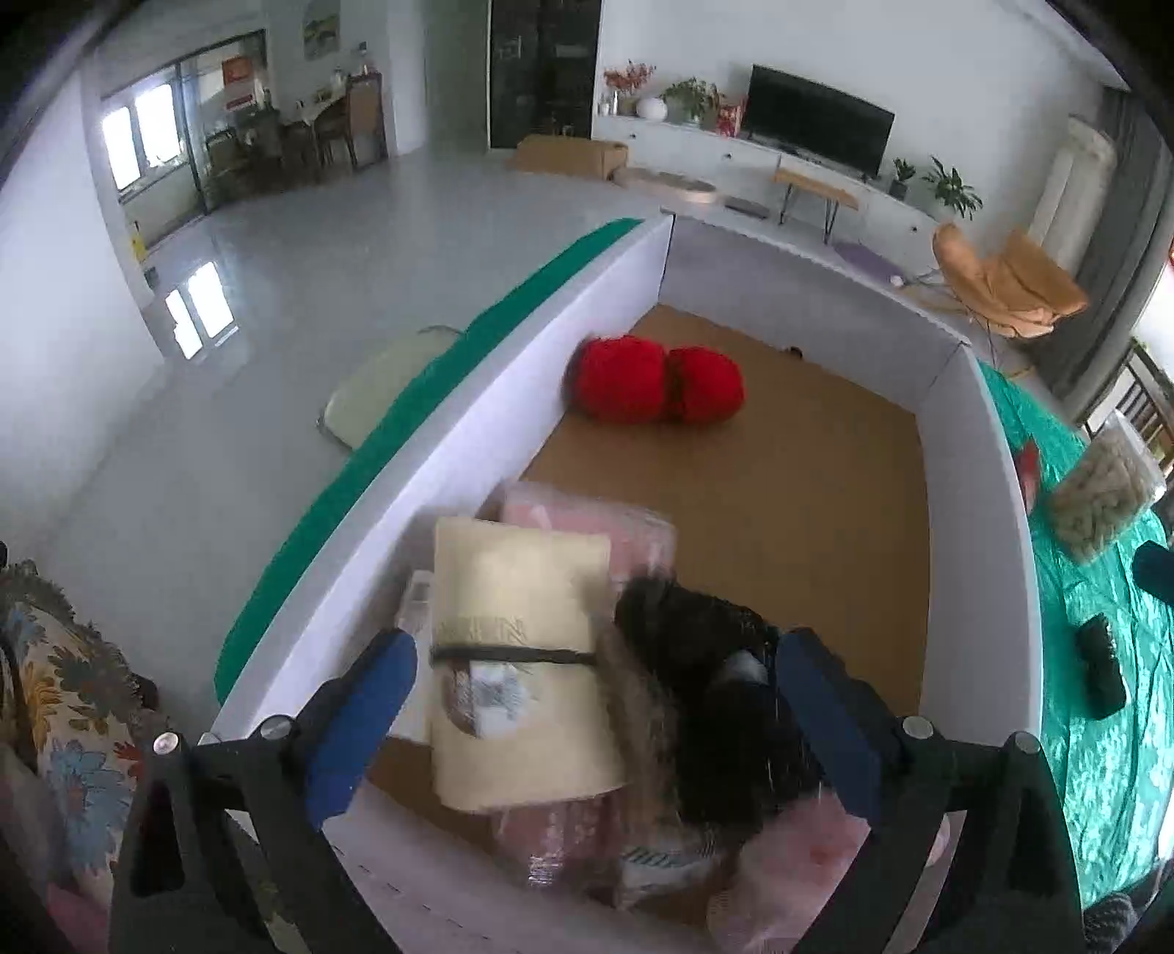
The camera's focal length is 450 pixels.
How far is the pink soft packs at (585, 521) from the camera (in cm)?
26.3
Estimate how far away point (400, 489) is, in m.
0.18
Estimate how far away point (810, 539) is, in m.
0.28
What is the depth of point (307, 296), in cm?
156.0
